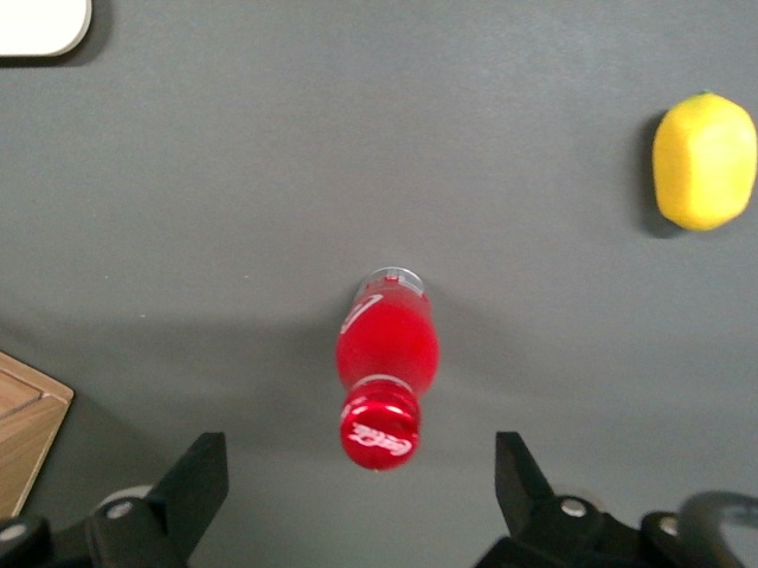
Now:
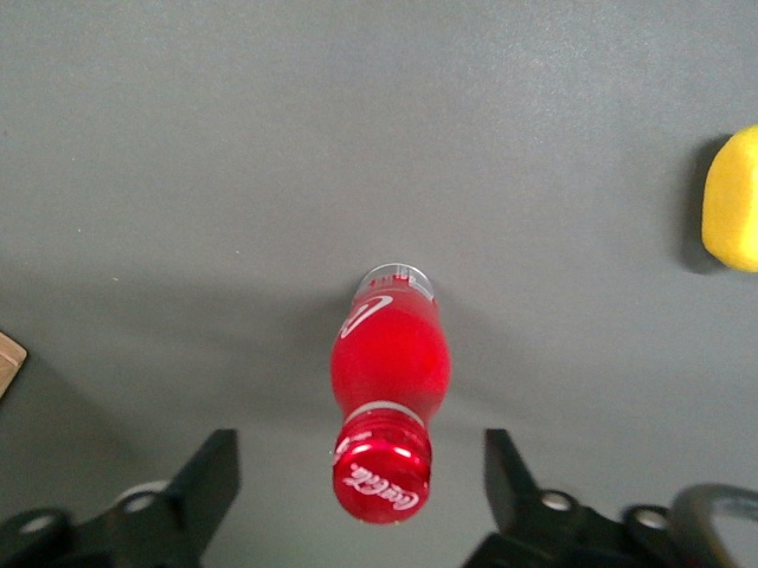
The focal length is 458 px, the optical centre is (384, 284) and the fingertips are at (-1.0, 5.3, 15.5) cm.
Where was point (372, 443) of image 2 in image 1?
[368, 404]
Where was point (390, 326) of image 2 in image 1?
[381, 317]
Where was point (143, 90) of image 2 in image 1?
[147, 147]
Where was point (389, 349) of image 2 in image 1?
[380, 336]
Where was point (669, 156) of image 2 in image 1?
[617, 137]
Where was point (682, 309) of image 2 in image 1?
[652, 273]
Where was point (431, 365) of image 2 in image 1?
[421, 345]
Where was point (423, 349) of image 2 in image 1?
[412, 333]
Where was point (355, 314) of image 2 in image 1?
[352, 312]
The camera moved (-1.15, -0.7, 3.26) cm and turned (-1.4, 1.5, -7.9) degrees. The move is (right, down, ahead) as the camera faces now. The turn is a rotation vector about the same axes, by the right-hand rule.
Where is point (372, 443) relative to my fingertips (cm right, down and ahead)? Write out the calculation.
Match in image 1: (368, 404)
Lens distortion: small
Corrected for the turn = (368, 404) rotated by (1.4, -1.5, 7.9) degrees = (341, 388)
Disparity in y = 388 - 443 = -55 px
Pixels from centre = 388 - 284 = 104 px
Depth = (focal length × move down - pixels from centre × move ahead) / disparity = (458 × (-0.7) - 104 × 3.26) / (-55) = (-320.6 - 339.04) / (-55) = -659.64 / (-55) = 12.0 cm
Right of the camera = (x - centre x) × depth / focal length = (372 - 384) × 12.0 / 458 = -0.3 cm
Down from the camera = (y - centre y) × depth / focal length = (443 - 284) × 12.0 / 458 = 4.2 cm
From the fingertips = (right, down, depth) - fingertips = (-0.3, 4.2, 12.0) - (-1.0, 5.3, 15.5) = (0.7, -1.1, -3.5) cm
Between the fingers? maybe
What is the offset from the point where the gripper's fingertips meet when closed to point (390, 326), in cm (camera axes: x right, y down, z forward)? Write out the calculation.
Match in image 1: (381, 317)
Lens distortion: small
Corrected for the turn = (381, 317) rotated by (1.4, -1.5, 7.9) degrees = (365, 304)
Disparity in x = 365 - 390 = -25 px
Pixels from centre = 365 - 384 = -19 px
Depth = (focal length × move right - pixels from centre × move ahead) / disparity = (458 × (-1.15) - (-19) × 3.26) / (-25) = (-526.7 - (-61.94)) / (-25) = -464.76 / (-25) = 18.6 cm
Right of the camera = (x - centre x) × depth / focal length = (390 - 384) × 18.6 / 458 = 0.2 cm
Down from the camera = (y - centre y) × depth / focal length = (326 - 284) × 18.6 / 458 = 1.7 cm
From the fingertips = (right, down, depth) - fingertips = (0.2, 1.7, 18.6) - (-1.0, 5.3, 15.5) = (1.2, -3.6, 3.1) cm
Between the fingers? no
